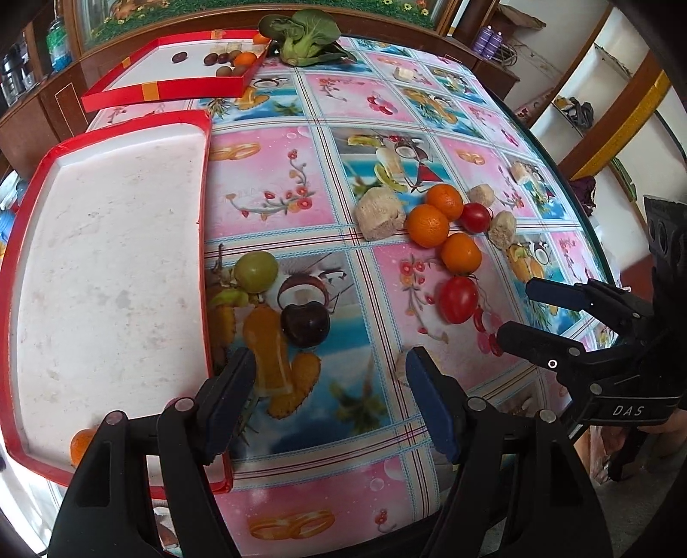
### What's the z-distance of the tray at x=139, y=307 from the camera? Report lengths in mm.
Roughly 141 millimeters.

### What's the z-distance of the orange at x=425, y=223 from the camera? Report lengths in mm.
Roughly 186 millimeters.

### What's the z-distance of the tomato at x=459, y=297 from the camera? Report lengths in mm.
Roughly 168 millimeters.

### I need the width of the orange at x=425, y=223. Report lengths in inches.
Roughly 1.3 inches.

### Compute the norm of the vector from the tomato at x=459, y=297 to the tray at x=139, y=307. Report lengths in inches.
Roughly 8.5 inches.

